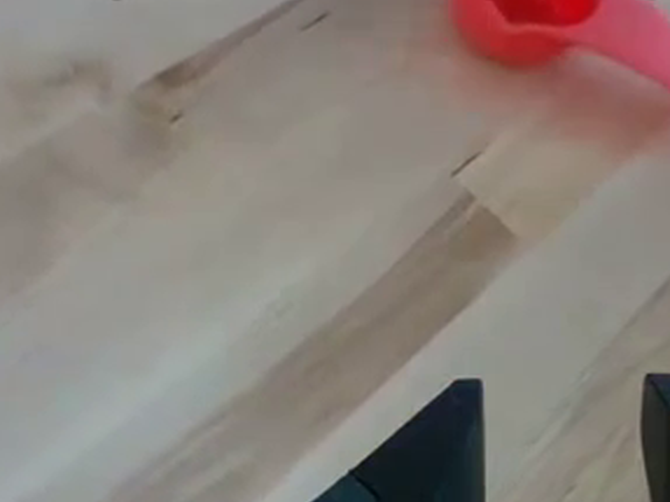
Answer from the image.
more distant of the surface at (117, 393) / the surface at (220, 117): surface at (220, 117)
the surface at (285, 262) depth (from camera) (cm): 26.6
camera depth of the surface at (31, 36) (cm): 29.8
